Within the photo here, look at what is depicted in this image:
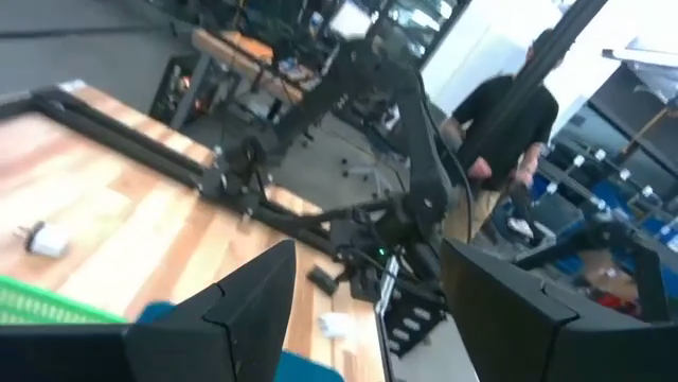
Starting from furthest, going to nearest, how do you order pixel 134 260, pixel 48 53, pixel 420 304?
pixel 48 53, pixel 420 304, pixel 134 260

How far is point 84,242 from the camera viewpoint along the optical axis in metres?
0.462

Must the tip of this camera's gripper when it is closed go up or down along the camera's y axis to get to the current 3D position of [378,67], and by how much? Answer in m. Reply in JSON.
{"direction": "up", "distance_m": 0.211}

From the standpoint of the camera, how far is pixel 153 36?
4.205 metres

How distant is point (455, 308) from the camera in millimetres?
95

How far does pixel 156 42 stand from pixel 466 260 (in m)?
4.925

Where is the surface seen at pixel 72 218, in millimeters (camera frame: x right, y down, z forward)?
(-383, 34, 483)

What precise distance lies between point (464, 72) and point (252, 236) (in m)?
4.312

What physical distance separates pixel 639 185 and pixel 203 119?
493.4 centimetres

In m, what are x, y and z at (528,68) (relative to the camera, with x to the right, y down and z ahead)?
(0.344, -0.231, 0.625)

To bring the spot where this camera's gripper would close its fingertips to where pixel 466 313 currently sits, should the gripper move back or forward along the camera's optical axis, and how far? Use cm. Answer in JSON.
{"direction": "back", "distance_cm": 2.1}

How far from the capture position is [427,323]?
861 mm

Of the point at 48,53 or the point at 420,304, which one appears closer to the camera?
the point at 420,304

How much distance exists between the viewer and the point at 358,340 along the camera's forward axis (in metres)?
0.613

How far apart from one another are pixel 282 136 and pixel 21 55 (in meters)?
2.850

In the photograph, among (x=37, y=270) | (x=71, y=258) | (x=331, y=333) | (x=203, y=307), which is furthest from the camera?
(x=331, y=333)

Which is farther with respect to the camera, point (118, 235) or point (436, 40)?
point (436, 40)

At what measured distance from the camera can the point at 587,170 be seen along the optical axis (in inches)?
166.76

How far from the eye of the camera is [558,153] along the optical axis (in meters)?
4.282

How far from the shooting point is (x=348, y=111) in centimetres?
208.0

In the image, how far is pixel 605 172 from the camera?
13.748 ft

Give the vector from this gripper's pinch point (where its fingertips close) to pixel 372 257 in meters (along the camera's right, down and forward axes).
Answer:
(0.044, 0.090, 0.486)

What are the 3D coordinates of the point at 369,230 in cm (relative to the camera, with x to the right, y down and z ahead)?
(4.8, 6.2, 58.8)

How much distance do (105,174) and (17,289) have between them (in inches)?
12.11

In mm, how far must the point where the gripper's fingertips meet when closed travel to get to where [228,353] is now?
61

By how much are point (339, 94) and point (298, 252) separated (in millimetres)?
337

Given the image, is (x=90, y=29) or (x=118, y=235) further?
(x=90, y=29)
